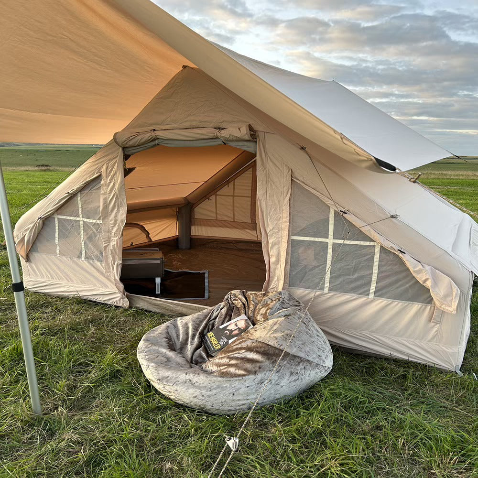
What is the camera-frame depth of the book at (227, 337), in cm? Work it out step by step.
Edges: (205, 348), (246, 315)
Physical span across the line of sight ≈ 33.1 cm
Span in the image = √((246 - 205)² + (348 - 315)²) = 53 px
Focal length ≈ 410 px
Distance from the camera = focal length × physical span / span in the image = 410 × 33.1 / 53 = 256.1 cm
